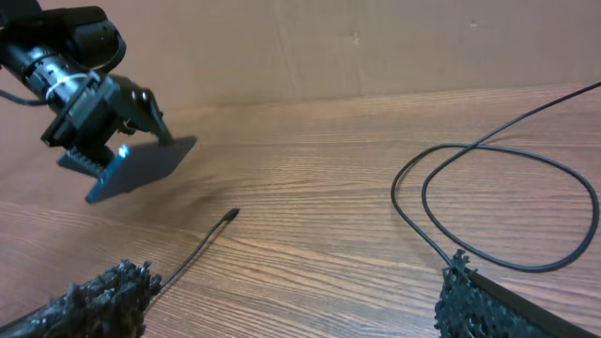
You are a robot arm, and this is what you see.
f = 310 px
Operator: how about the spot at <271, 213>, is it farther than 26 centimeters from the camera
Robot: yep
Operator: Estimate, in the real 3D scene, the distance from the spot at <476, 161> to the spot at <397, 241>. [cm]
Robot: 17.4 centimeters
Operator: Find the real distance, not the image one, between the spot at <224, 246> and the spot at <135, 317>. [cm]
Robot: 33.7 centimeters
